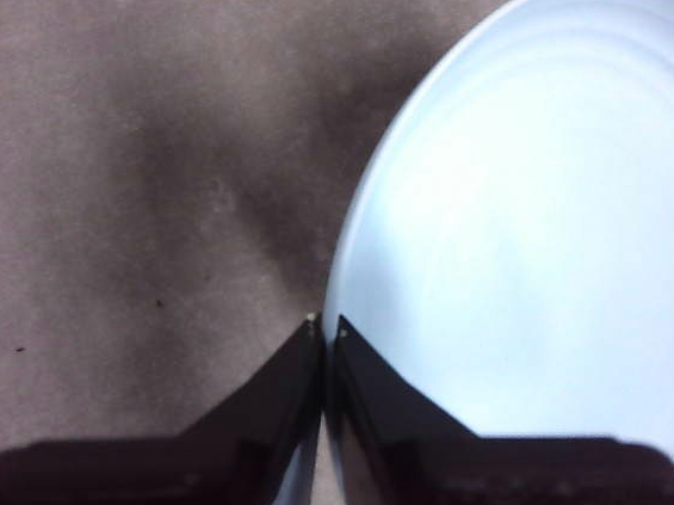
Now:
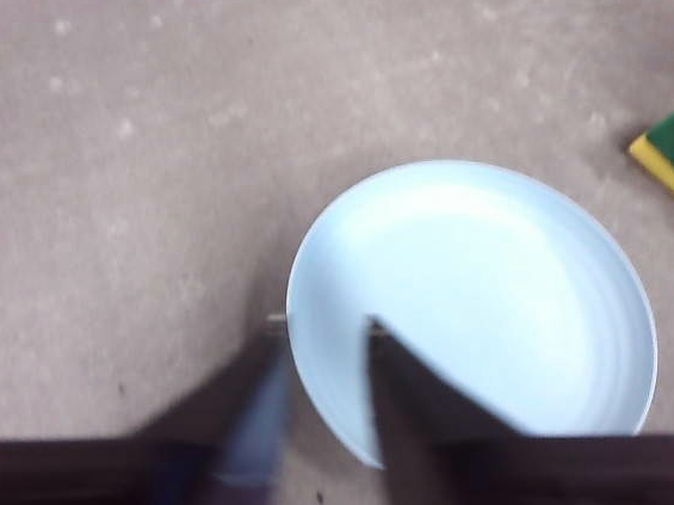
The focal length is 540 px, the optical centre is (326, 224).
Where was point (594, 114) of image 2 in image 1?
hidden
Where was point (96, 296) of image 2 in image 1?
[118, 205]
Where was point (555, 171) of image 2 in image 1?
hidden
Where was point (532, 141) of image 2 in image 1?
hidden
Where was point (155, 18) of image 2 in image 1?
out of view
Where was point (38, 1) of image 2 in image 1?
out of view
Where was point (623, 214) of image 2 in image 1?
hidden
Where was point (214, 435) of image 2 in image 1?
on the gripper
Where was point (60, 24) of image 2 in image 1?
out of view
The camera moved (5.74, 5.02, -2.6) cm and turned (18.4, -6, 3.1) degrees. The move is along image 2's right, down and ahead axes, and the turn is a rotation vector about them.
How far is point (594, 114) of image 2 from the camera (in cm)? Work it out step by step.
Same point in image 1: hidden, so can't triangulate
Depth by eye ≈ 41.4 cm
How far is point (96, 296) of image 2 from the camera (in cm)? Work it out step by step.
Same point in image 1: (118, 205)
Lens distortion: small
With the camera's turn undone = (118, 205) rotated by (-18.4, 6, -3.1) degrees = (177, 391)
Parallax in y = 391 - 296 = 95 px
Pixels from centre = 391 - 224 = 167 px
Depth = (focal length × move down - pixels from centre × move ahead) / parallax = (540 × 5.02 - 167 × (-2.6)) / 95 = (2710.8 - (-434.2)) / 95 = 3145 / 95 = 33.1 cm
